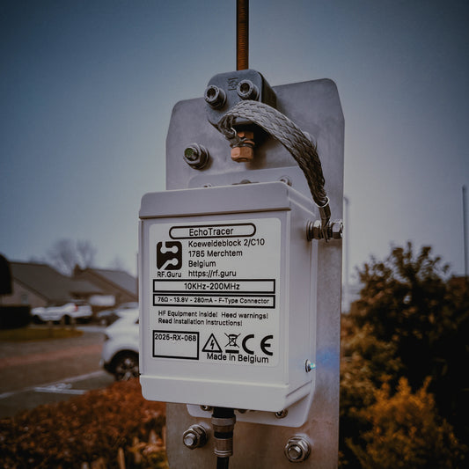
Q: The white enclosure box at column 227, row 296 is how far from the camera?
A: It's 328 mm away.
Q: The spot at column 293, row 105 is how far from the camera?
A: It's 378 mm away.
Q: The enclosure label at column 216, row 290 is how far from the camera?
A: It's 331 mm away.
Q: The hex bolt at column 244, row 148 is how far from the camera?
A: It's 366 mm away.
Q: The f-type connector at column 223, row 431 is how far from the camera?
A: It's 338 mm away.
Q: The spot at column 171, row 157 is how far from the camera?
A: It's 406 mm away.
